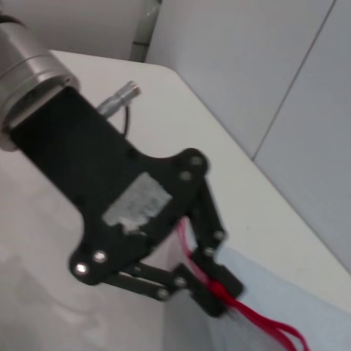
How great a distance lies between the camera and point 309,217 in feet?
1.724

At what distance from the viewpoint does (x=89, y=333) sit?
0.322 m

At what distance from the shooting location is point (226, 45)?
0.644 metres

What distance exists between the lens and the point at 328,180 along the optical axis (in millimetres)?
498

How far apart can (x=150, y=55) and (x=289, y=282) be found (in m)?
0.578

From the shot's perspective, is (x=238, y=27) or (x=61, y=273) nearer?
(x=61, y=273)

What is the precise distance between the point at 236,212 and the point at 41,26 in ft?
1.547

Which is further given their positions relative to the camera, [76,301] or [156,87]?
[156,87]

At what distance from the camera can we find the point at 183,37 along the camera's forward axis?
0.749 m

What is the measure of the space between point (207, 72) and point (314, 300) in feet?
1.307

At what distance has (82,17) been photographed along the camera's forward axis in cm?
76.7

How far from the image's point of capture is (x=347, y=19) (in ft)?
1.509

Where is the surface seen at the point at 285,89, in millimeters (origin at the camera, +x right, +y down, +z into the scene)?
(136, -107, 544)

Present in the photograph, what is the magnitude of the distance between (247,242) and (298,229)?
0.084 m

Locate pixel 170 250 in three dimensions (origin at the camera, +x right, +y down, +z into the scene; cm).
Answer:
(-0.4, 7.1, 41.9)

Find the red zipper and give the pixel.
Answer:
[261,322]

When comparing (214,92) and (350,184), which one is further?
(214,92)

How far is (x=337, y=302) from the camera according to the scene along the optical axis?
43.0cm
